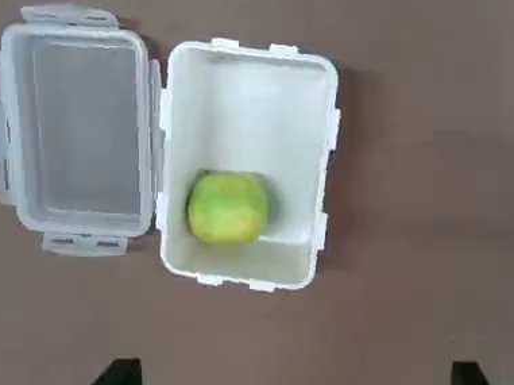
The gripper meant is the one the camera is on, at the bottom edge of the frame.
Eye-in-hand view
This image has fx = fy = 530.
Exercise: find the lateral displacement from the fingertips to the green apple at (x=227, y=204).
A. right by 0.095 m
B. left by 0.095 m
B
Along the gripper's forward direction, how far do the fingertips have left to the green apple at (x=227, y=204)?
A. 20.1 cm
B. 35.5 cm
B
